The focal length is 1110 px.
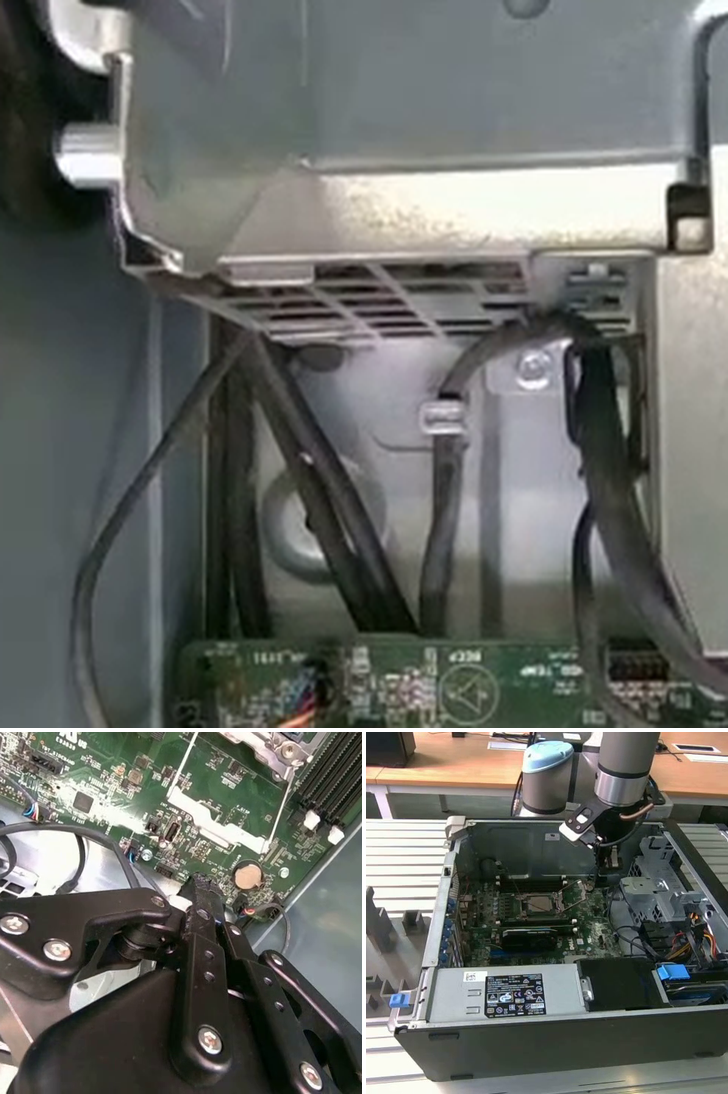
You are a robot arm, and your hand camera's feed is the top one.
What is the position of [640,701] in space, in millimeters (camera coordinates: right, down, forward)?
(56, 68, 214)

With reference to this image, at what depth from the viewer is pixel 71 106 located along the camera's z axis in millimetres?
153

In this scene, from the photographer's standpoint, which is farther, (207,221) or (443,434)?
(443,434)

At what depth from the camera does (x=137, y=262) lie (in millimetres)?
162

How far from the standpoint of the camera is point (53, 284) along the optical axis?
0.194 m

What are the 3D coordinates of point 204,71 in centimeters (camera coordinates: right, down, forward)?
(-1.5, -2.8, 11.3)

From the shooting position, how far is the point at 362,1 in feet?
0.500

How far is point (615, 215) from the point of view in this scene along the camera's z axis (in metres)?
0.145

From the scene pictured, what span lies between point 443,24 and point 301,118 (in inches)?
0.90

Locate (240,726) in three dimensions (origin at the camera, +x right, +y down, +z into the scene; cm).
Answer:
(-2.5, 7.5, 22.9)

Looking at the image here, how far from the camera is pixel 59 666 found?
0.189m

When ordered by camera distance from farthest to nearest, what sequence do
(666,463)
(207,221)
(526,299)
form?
1. (526,299)
2. (666,463)
3. (207,221)

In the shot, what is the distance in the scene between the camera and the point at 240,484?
0.248m

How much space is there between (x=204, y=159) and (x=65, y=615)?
106 mm

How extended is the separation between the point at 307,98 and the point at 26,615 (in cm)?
9.2

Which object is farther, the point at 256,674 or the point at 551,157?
the point at 256,674

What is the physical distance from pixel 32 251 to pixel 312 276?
5.5 cm

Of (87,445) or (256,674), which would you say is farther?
(256,674)

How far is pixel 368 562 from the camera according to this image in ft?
0.778

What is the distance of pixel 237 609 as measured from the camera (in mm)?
246

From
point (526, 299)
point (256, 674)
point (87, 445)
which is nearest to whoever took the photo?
point (526, 299)

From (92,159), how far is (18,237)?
91 millimetres

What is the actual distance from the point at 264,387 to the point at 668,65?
0.396 feet
